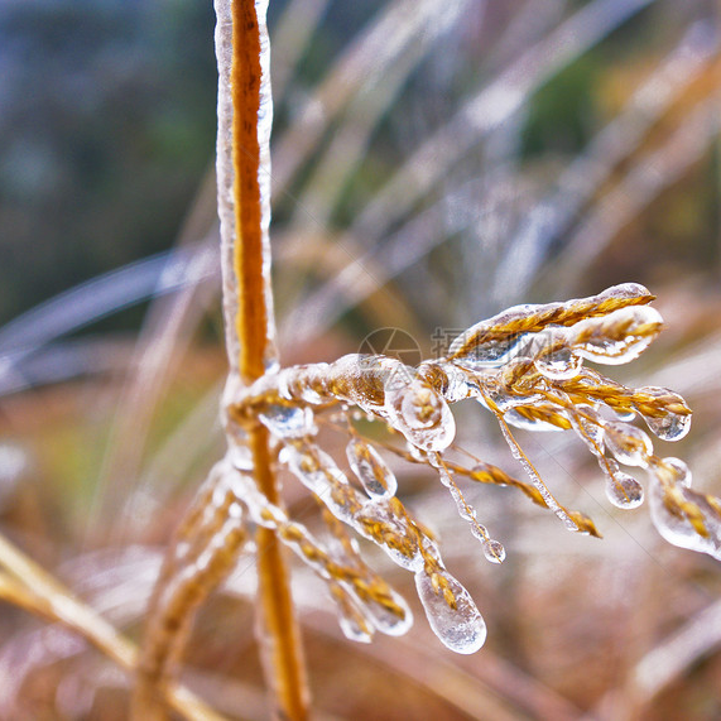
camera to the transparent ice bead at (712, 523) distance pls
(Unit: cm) approx. 11.0 centimeters
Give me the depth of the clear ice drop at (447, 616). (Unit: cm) approx. 11.5 centimeters
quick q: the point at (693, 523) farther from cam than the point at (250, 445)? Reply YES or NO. NO
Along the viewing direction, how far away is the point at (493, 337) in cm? approx. 10.3 centimeters
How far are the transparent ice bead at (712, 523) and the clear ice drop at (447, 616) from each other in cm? approx. 3.3 centimeters
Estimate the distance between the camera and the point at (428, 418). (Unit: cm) approx. 9.7 centimeters
